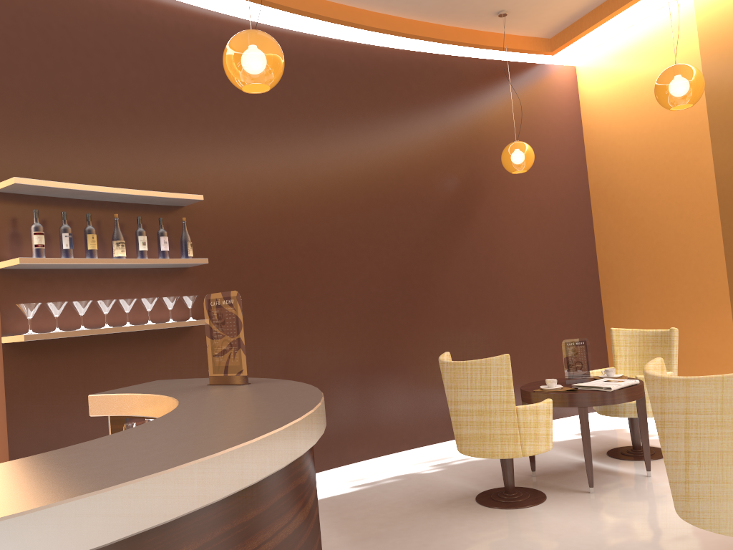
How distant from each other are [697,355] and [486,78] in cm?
331

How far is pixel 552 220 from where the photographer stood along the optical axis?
6608mm

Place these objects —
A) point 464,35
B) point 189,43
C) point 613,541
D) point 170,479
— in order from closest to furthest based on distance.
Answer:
point 170,479, point 613,541, point 189,43, point 464,35

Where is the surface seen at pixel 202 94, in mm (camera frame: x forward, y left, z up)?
(4811, 1240, 1364)

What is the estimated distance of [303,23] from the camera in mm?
5467

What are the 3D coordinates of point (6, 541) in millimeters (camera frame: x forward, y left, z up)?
(1017, 578, -426)

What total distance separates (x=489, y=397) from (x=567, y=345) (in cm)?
108

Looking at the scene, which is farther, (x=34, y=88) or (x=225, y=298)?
(x=34, y=88)

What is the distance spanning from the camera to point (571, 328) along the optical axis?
658 centimetres

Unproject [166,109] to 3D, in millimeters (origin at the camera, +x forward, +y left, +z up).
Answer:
(4584, 1445, 1197)

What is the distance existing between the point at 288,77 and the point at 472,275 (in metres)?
2.51

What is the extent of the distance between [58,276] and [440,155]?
11.9ft

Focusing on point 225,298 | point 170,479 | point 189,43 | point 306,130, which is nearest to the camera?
point 170,479

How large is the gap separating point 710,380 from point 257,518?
1.88 meters

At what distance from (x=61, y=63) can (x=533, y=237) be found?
4503mm

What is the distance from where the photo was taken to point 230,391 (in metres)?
2.56

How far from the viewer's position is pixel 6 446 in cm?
356

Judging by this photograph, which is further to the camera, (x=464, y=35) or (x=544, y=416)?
(x=464, y=35)

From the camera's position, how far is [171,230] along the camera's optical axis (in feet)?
14.8

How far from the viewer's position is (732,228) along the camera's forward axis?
529 centimetres

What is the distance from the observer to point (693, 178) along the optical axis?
560 centimetres

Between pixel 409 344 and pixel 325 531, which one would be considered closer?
pixel 325 531

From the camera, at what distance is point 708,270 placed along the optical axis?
18.1 feet
